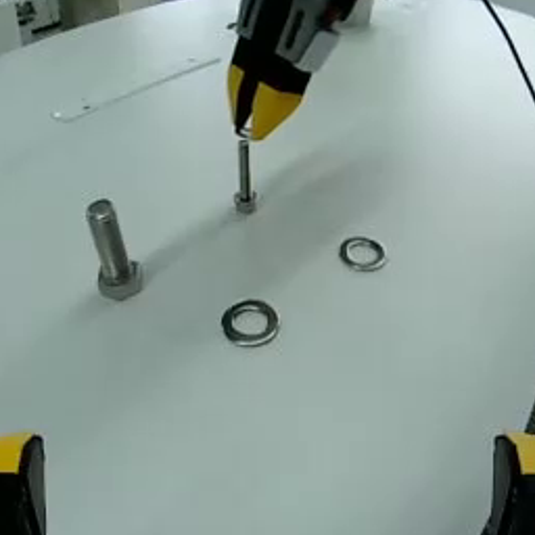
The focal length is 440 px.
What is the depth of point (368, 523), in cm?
17.5
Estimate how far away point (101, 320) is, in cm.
27.2
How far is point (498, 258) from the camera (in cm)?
31.6
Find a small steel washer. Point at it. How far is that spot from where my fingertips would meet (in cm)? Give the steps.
Where the fingertips would meet: at (268, 457), depth: about 11.6 cm
Small steel washer: at (247, 339), depth: about 26.1 cm
Ahead = object depth - fingertip depth = 26.1 - 11.6 = 14.5 cm
Right of the fingertips: about -0.8 cm
Down from the fingertips: about -0.6 cm
Total distance = sqrt(ahead^2 + right^2 + down^2) = sqrt(14.5^2 + (-0.8)^2 + (-0.6)^2) = 14.5 cm
